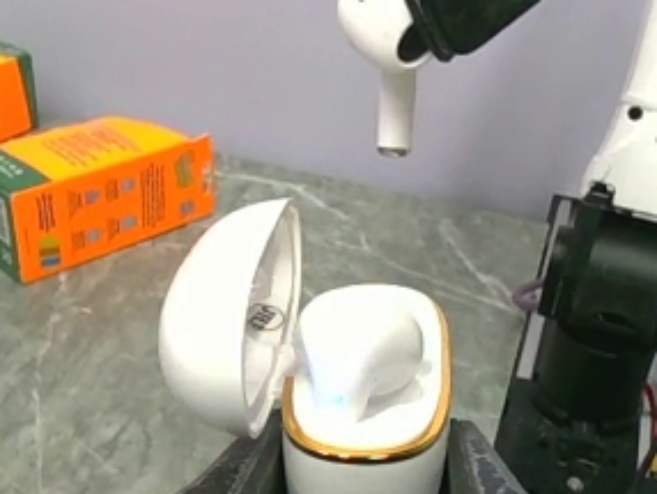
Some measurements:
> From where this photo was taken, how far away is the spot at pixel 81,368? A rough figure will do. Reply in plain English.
Around 554 millimetres.
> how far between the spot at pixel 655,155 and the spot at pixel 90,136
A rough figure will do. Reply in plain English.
That's roughly 402 millimetres.
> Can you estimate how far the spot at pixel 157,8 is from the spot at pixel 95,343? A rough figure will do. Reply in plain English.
approx 371 millimetres
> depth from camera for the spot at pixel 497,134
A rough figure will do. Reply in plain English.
About 781 millimetres from the camera.
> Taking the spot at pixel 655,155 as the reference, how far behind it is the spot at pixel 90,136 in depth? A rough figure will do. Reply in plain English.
The spot at pixel 90,136 is farther by 230 millimetres.
